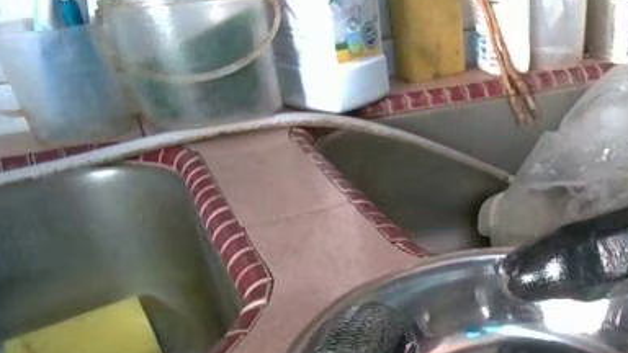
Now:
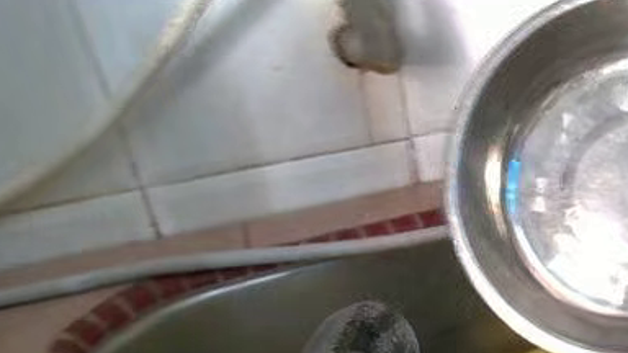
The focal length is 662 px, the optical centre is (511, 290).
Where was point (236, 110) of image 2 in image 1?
out of view
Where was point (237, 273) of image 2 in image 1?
out of view
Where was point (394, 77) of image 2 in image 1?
out of view
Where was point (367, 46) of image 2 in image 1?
out of view
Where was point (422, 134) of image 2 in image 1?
out of view
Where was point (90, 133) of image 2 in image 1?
out of view
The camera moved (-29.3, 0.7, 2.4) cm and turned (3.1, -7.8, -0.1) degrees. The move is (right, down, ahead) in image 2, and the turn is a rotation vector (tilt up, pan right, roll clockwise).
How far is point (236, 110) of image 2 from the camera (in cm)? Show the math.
Match in image 1: out of view, so can't triangulate
Estimated depth ≈ 44.6 cm
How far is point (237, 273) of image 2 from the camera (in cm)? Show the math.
Match in image 1: out of view, so can't triangulate
Estimated depth ≈ 41.1 cm
